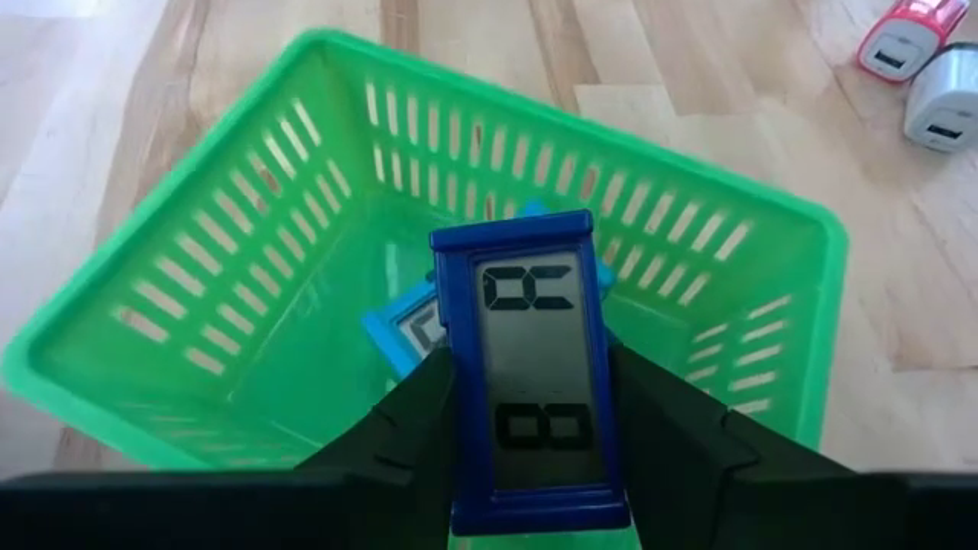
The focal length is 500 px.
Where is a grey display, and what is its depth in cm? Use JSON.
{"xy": [531, 289], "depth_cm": 9.5}
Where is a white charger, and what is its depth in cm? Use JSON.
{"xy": [942, 104], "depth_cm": 20.3}
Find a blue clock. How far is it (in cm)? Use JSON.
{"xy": [538, 474], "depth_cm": 9.0}
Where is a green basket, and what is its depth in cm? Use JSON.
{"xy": [199, 353], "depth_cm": 13.6}
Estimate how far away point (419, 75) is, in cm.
13.6
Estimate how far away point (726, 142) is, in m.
0.211
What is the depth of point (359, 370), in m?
0.150
